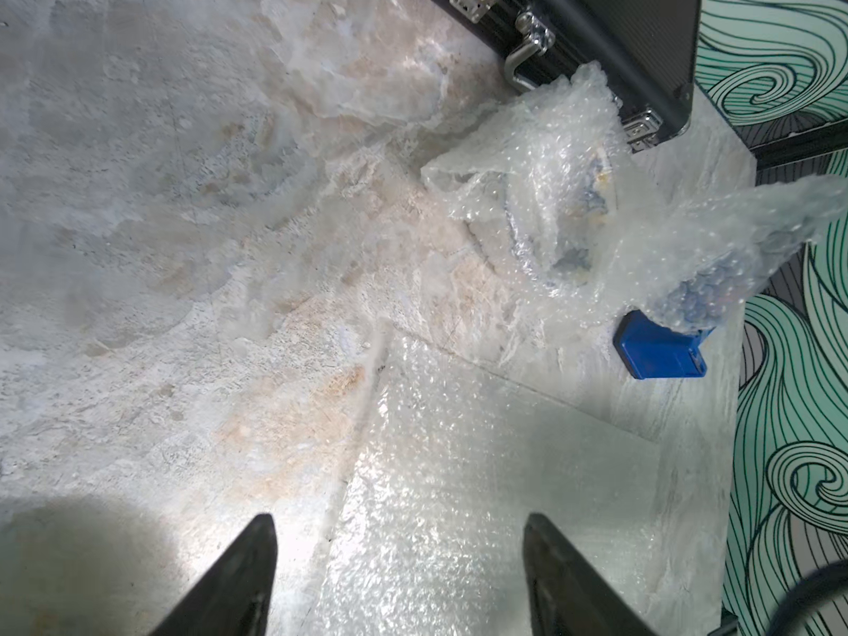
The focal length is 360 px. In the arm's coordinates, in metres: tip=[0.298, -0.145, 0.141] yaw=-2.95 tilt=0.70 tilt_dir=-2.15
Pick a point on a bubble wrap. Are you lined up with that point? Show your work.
Bubble wrap: pixel (576, 228)
Spot straight below the gripper: (283, 417)
Offset right in the picture ≈ 0.181 m
Offset up in the picture ≈ 0.113 m
Picture right, in the arm's axes = (cos(yaw), sin(yaw)) = (cos(-2.95), sin(-2.95)) = (-0.982, -0.190)
Picture up, in the arm's axes = (-sin(yaw), cos(yaw)) = (0.190, -0.982)
Move = offset right * picture right + offset up * picture up = 0.181 * (-0.982, -0.190) + 0.113 * (0.190, -0.982) = (-0.156, -0.145) m
Target = tip + move = (0.298, -0.145) + (-0.156, -0.145) = (0.142, -0.290) m
Distance to move = sqrt((-0.156)^2 + (-0.145)^2) = 0.213 m
Lined up (within 0.02 m)? 0.213 >= 0.02, so no
